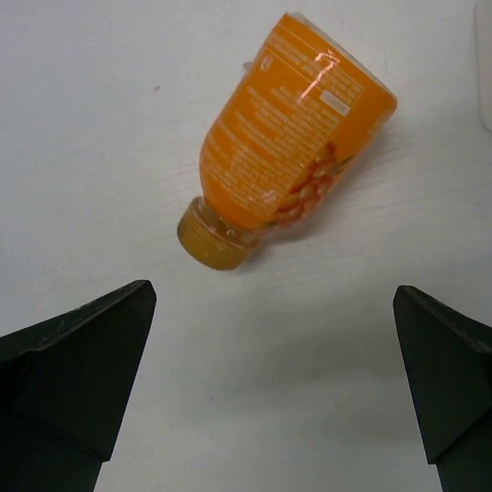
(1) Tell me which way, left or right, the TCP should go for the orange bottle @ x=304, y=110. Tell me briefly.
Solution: Compared with the jaws, the orange bottle @ x=304, y=110 is off to the right.
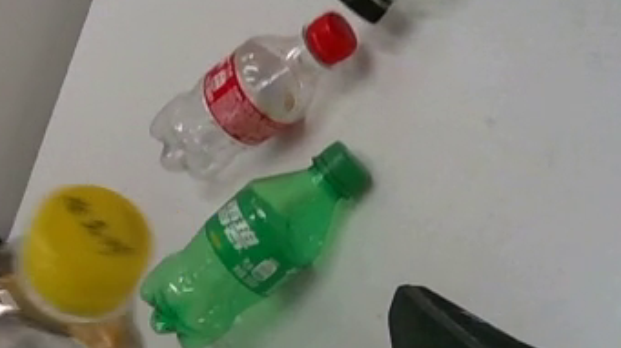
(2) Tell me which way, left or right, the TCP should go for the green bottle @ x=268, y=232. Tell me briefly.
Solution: Compared with the jaws, the green bottle @ x=268, y=232 is off to the right.
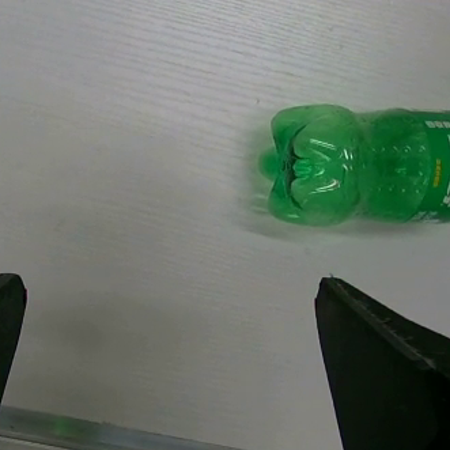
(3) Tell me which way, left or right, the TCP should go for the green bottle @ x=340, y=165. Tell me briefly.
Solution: Compared with the jaws, the green bottle @ x=340, y=165 is off to the right.
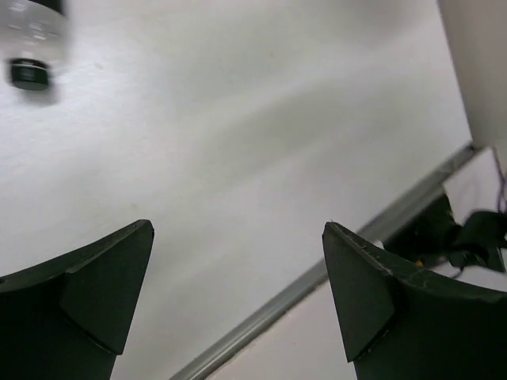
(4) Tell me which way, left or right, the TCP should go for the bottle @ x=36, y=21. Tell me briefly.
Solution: Compared with the jaws, the bottle @ x=36, y=21 is off to the left.
